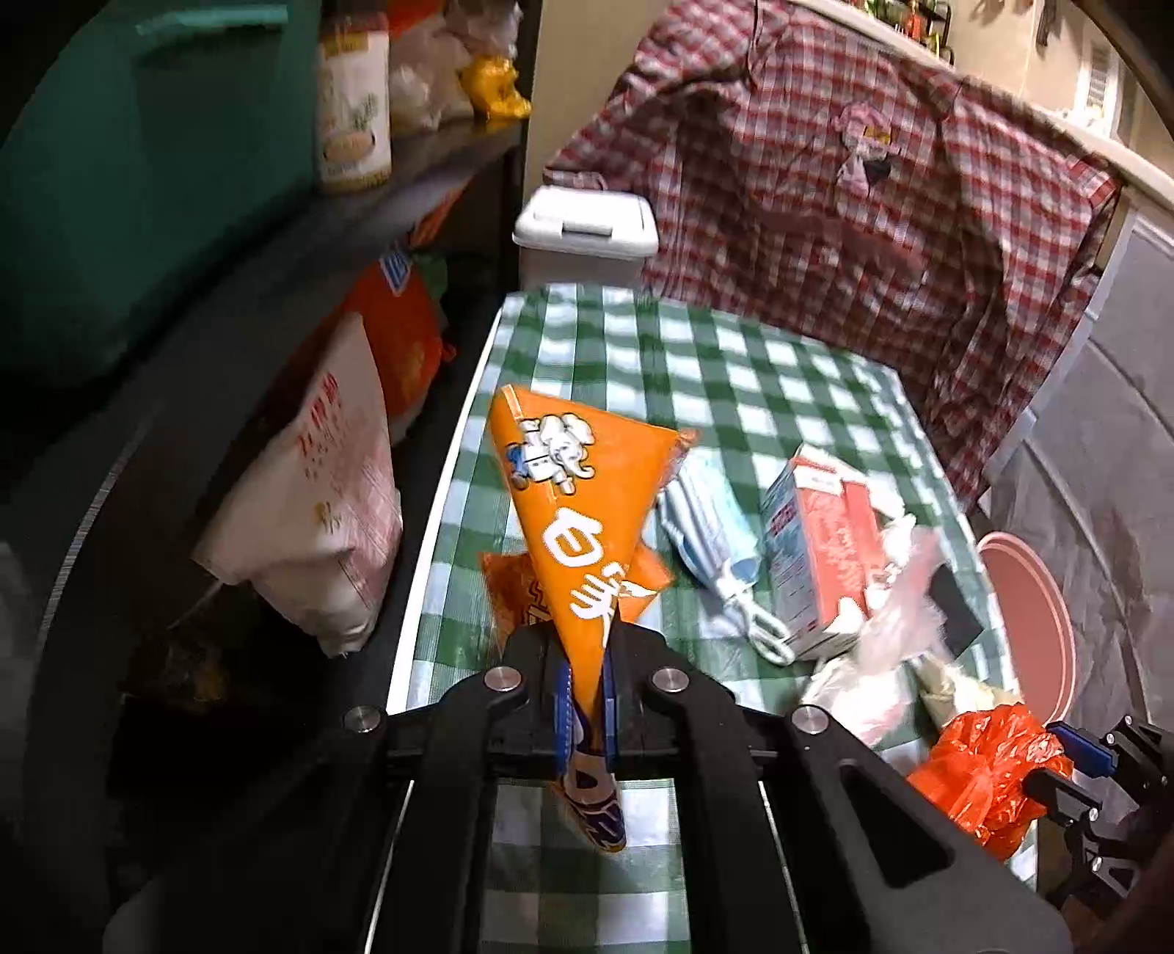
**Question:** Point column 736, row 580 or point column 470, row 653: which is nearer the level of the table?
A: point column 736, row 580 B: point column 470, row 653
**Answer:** B: point column 470, row 653

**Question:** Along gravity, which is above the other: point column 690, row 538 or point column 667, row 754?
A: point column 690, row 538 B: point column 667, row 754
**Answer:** B: point column 667, row 754

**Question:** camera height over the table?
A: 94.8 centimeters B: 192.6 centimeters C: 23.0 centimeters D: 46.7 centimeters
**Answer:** C: 23.0 centimeters

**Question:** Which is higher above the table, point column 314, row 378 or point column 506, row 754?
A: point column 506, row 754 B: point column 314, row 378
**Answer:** A: point column 506, row 754

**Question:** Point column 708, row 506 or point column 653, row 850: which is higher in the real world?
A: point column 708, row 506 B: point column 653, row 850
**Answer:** A: point column 708, row 506

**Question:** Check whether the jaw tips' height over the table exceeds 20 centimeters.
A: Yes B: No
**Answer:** B: No

